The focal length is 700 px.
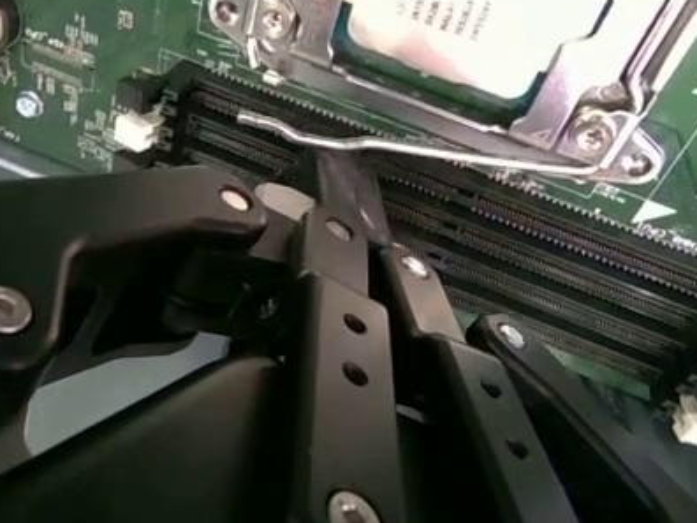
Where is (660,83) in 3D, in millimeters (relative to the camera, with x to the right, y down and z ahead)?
(59, -34, 137)

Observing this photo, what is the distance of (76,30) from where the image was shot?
0.167 metres

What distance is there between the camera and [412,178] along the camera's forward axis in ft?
0.547

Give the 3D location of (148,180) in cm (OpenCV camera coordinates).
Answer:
(-3.1, -1.2, 10.5)

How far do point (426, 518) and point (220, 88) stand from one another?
113 millimetres

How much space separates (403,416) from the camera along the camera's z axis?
100 millimetres

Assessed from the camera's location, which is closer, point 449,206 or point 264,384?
point 264,384

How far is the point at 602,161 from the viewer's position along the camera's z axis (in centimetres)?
14.9

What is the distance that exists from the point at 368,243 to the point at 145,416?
0.065 m

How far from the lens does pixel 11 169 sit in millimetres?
192

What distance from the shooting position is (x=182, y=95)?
0.157 m

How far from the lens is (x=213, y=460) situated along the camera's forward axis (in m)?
0.073

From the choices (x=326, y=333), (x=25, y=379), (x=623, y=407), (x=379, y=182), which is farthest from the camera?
(x=623, y=407)

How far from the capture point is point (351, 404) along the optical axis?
8.1cm

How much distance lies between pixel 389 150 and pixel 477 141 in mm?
20

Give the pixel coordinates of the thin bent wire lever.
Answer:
(460, 155)

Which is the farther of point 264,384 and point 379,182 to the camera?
point 379,182

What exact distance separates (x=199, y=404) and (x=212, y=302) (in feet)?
0.116
